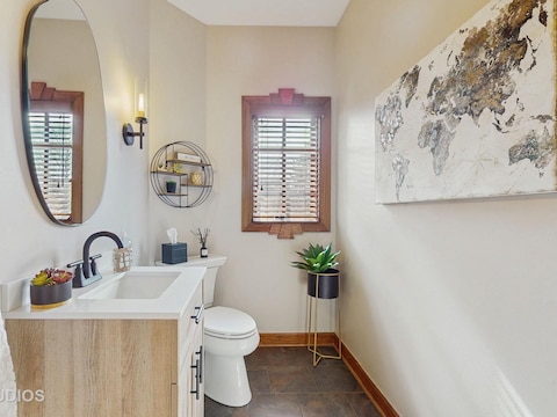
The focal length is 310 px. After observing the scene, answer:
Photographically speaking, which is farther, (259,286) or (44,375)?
(259,286)

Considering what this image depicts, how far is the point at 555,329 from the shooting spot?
0.92 m

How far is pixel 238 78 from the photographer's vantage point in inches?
105

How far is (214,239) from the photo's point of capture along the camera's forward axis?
2621 mm

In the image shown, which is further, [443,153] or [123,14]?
[123,14]

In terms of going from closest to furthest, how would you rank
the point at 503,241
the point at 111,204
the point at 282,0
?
the point at 503,241
the point at 111,204
the point at 282,0

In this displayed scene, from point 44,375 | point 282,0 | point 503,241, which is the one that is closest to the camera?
point 44,375

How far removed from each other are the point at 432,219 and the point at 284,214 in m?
1.46

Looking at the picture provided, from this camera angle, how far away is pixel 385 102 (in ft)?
6.02

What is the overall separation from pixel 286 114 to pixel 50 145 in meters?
1.96

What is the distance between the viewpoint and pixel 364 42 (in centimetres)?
218

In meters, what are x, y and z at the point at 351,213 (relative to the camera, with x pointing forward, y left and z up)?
(2.44, -0.54, -0.04)

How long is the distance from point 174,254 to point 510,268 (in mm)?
1885

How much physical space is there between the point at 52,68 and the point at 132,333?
1063 mm

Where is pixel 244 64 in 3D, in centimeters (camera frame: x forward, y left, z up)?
(268, 31, 125)

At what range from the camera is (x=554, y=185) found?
0.88 m

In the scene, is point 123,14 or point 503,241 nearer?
point 503,241

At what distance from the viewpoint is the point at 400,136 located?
5.42 feet

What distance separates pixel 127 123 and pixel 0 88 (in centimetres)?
99

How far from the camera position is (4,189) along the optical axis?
3.04 feet

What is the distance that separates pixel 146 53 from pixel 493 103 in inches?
86.3

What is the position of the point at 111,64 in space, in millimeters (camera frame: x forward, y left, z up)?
(1728, 975, 842)

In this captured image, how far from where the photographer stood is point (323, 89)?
277 centimetres
